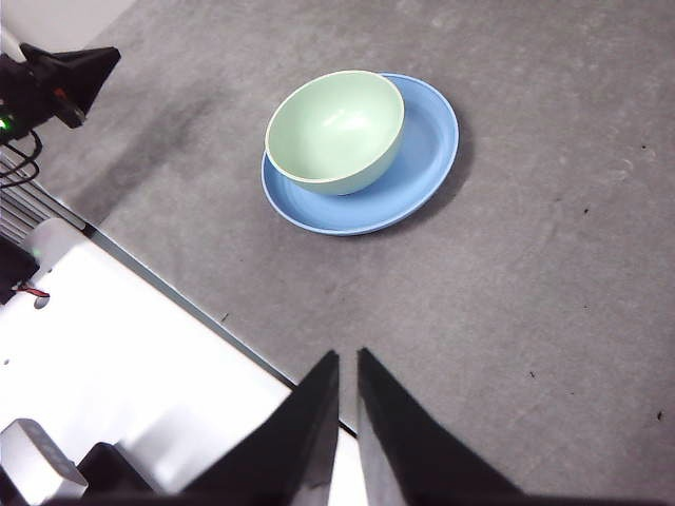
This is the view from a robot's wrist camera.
Is the point at [649, 226] nearer the camera than the point at [600, 55], or is it the reverse? The point at [649, 226].
Camera-to-point at [102, 164] range? 594 millimetres.
How far is the point at [600, 55] located from the point at [649, 226]? 198 millimetres.
Depth of the point at [346, 80] from the viewer? 471 millimetres.
Kindly provide the distance between the point at [102, 164] and the point at [461, 391]. 502 millimetres.
Is the distance from the camera to the point at [461, 391] greater than the distance to the point at [155, 229]? Yes or no? No.
Find the real distance, not the image one, between the point at [442, 71] and the point at [155, 229]. 356 millimetres.
What's the distance from my viewpoint to the point at [442, 71]? 519 millimetres.
